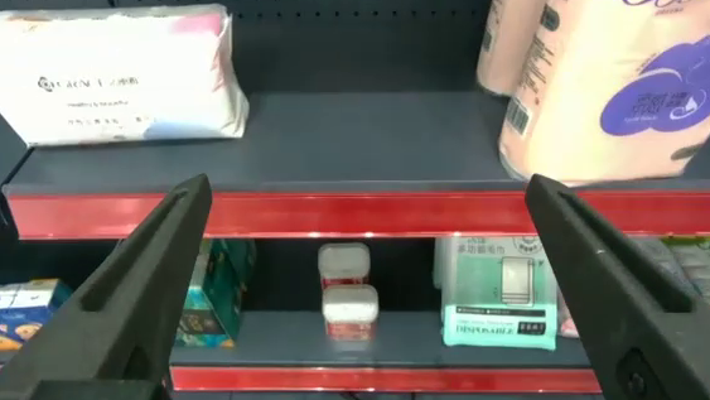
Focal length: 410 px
The distance between the camera and the spot at (47, 134) comes out to 0.345 m.
Between the spot at (217, 285) and the spot at (569, 44), the one that lies farther from the camera is the spot at (217, 285).
In this photo, of the spot at (624, 189) and the spot at (98, 333), the more distant one is the spot at (624, 189).
The segment joining the spot at (98, 333) and the spot at (143, 56) has a length of 0.287 m.
A straight line from the spot at (217, 285) to the spot at (47, 134) would be 0.281 m long.
The spot at (143, 56) is at a depth of 0.304 m.
The z-distance from the camera to the spot at (341, 207) is 0.332 m.
